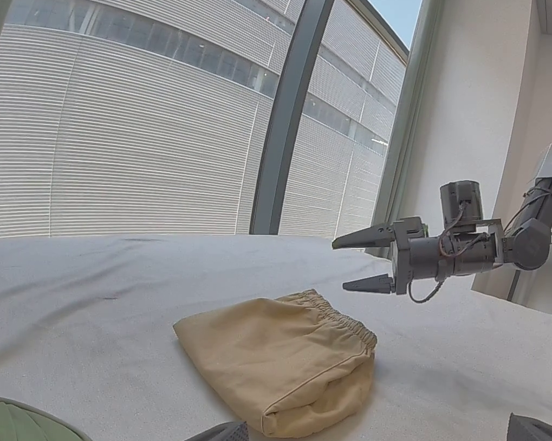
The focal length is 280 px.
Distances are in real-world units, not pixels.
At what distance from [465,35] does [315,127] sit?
155.7 cm

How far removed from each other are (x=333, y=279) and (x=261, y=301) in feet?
1.469

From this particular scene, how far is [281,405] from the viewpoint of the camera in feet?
0.745

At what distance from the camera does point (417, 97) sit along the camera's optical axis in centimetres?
196.0

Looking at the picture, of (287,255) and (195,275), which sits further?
(287,255)

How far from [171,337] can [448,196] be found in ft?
1.420

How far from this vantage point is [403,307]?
0.642 meters

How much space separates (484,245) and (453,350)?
0.926 ft

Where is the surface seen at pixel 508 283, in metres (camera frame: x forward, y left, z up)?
(1.845, -2.010, -0.486)

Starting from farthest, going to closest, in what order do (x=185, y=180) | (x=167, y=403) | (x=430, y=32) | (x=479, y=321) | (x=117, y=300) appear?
(x=430, y=32) > (x=185, y=180) > (x=479, y=321) > (x=117, y=300) > (x=167, y=403)

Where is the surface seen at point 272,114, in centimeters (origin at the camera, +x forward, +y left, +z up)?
(158.2, 4.0, 57.8)

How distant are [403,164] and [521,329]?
64.69 inches

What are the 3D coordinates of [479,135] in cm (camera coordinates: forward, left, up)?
(169.8, -140.8, 71.0)

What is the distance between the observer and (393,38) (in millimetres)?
1995

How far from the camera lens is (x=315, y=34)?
145.3 cm

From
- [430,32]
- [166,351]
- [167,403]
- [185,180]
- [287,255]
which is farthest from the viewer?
[430,32]

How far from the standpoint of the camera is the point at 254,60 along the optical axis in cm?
145.0

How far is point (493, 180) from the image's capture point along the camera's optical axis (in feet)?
5.278

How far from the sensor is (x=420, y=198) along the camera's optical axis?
196.7 centimetres

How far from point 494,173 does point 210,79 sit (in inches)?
73.03

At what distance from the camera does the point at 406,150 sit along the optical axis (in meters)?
1.974

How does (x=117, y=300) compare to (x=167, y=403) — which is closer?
(x=167, y=403)

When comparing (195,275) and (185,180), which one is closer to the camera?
(195,275)
